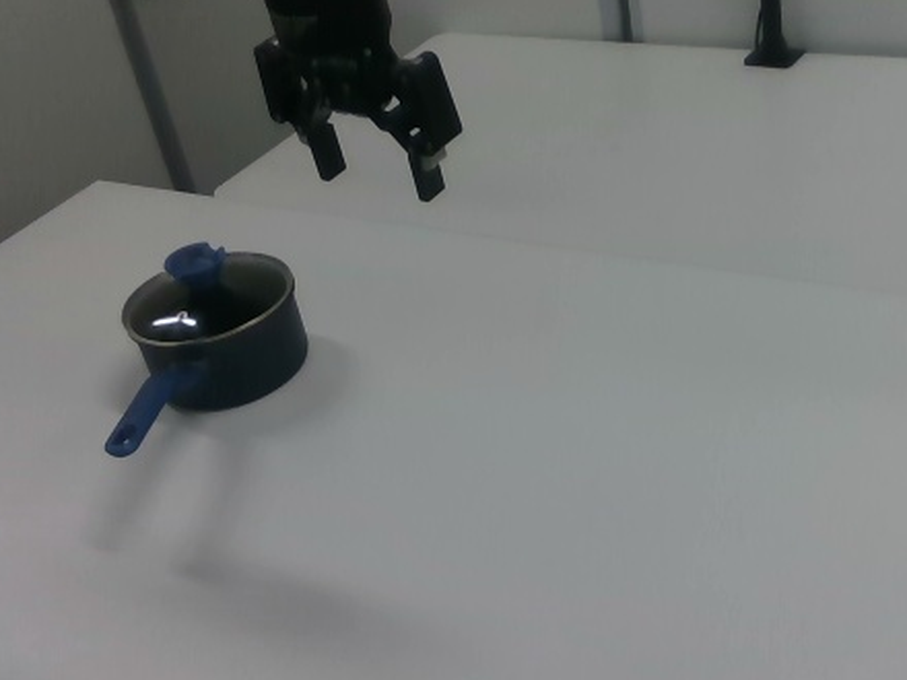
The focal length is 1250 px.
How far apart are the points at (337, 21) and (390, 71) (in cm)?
4.8
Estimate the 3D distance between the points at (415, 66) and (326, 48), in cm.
5.6
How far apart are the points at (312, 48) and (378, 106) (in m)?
0.057
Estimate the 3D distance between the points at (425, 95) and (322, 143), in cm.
12.6
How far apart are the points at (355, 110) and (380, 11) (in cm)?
7.3
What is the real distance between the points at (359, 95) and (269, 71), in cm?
8.6
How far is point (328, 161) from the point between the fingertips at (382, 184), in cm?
4.6
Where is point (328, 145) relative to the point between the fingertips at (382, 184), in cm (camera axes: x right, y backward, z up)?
-4.0, -0.9, 2.9
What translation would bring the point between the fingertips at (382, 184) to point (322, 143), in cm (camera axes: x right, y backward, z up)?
-4.3, -0.3, 3.0
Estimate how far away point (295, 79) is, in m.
0.876
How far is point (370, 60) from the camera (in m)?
0.801
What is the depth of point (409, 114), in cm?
83.2
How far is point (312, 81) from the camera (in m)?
0.829
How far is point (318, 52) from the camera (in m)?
0.786
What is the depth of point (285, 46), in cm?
79.6
